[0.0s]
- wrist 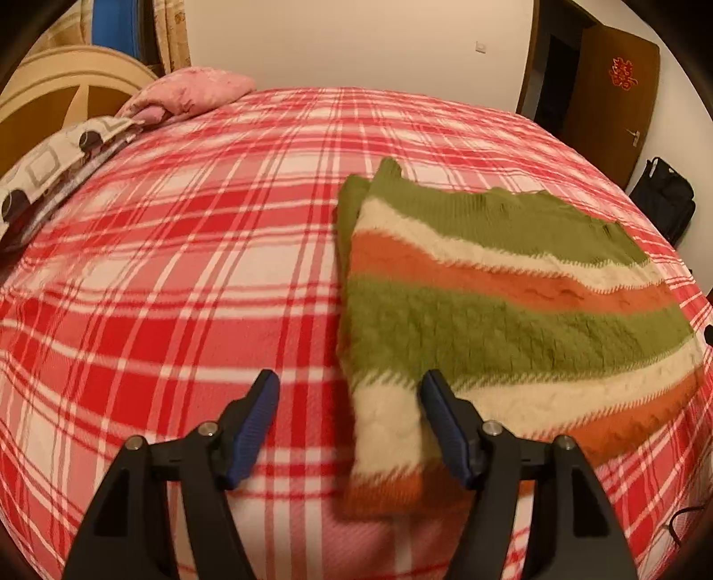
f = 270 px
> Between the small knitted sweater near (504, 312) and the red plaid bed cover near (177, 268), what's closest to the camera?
the small knitted sweater
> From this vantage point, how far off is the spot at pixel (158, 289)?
around 0.165 m
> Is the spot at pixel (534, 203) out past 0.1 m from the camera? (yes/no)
yes
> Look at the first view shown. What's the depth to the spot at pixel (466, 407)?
around 0.086 m
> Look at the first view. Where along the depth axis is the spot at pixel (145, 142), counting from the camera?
around 0.438 m
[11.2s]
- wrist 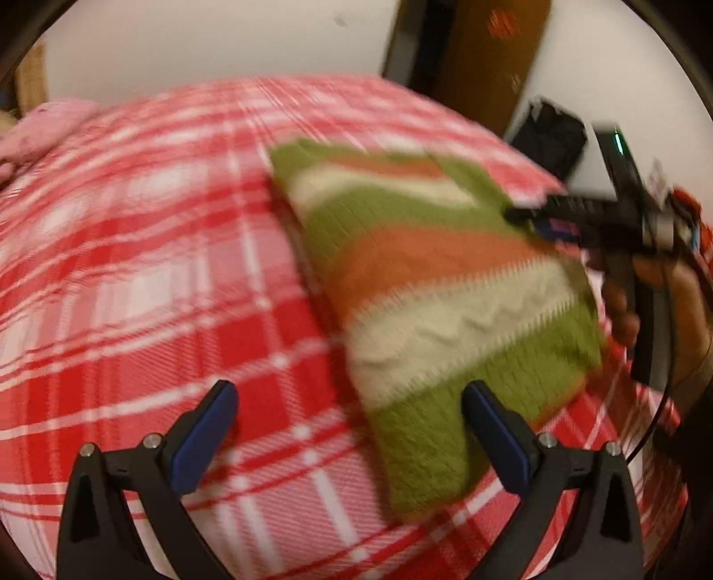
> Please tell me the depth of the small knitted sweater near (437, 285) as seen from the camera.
around 0.124 m
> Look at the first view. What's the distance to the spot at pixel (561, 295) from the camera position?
around 0.154 m
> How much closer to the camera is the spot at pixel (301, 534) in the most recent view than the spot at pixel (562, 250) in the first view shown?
0.110 m
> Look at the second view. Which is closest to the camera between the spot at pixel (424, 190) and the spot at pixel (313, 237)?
the spot at pixel (313, 237)
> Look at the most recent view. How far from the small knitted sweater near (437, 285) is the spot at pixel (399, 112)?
around 0.612 m
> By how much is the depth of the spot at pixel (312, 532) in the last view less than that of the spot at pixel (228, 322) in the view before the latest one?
0.059 m
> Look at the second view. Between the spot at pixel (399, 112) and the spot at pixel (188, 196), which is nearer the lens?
the spot at pixel (188, 196)
